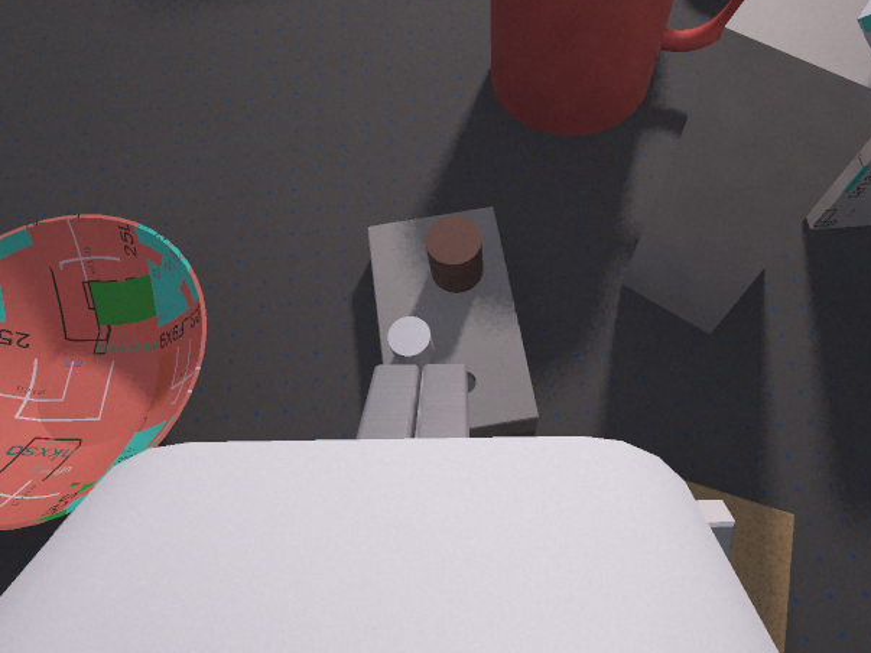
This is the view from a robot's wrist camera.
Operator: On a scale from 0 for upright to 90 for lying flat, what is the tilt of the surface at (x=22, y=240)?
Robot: 34 degrees
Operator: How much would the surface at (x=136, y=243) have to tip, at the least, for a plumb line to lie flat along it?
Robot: 38 degrees
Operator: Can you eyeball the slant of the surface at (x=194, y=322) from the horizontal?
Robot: 51 degrees
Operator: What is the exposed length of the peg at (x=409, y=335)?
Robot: 0.02 m
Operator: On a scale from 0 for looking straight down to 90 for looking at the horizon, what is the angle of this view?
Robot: 23 degrees
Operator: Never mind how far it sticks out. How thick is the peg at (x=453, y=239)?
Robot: 0.02 m
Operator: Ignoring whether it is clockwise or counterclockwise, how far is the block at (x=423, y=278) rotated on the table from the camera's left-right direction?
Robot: 82 degrees
